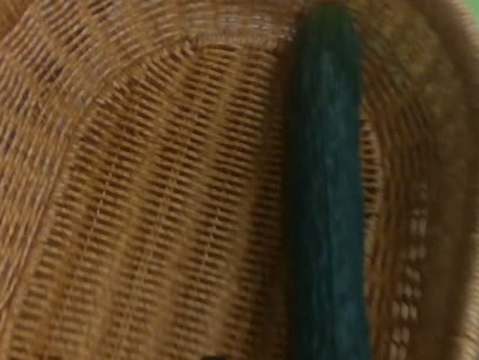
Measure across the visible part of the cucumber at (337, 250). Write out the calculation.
Physical size ~ 3.7 cm
Edge pixels: (288, 253), (364, 249)
Apparent size = sqrt((364 - 288)**2 + (253 - 249)**2) = 76 px
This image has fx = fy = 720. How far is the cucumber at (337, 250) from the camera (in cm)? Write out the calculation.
Depth = focal length * physical size / apparent size = 720 * 3.7 / 76 = 35.1 cm
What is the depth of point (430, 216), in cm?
36.3
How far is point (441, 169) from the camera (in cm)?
36.3
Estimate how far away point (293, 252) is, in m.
0.347
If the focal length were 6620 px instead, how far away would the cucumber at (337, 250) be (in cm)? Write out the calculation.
Depth = focal length * physical size / apparent size = 6620 * 3.7 / 76 = 322.3 cm
